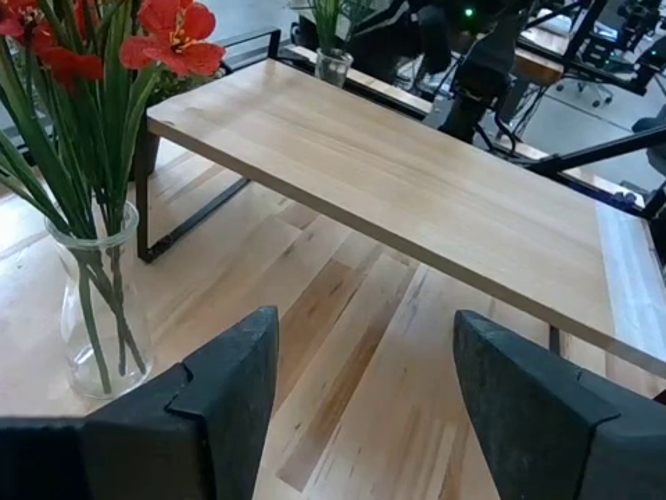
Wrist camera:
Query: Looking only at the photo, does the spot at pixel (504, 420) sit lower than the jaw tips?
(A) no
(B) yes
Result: B
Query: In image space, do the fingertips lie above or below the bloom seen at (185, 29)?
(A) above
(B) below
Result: B
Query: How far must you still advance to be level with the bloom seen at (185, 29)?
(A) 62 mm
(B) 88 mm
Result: B
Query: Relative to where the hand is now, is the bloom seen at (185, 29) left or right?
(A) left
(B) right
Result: A
